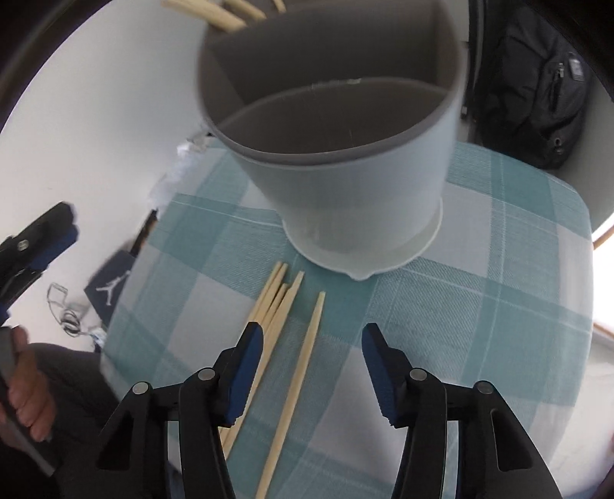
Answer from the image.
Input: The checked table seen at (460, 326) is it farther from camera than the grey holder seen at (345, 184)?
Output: yes
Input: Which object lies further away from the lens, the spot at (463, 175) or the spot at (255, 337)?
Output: spot at (463, 175)
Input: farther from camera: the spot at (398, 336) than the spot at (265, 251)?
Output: no
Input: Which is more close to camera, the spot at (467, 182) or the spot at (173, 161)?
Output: spot at (467, 182)
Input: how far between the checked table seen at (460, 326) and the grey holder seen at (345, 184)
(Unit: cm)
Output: 11.4
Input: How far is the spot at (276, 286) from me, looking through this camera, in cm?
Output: 16.0
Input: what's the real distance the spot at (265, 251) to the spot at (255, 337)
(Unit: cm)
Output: 8.7
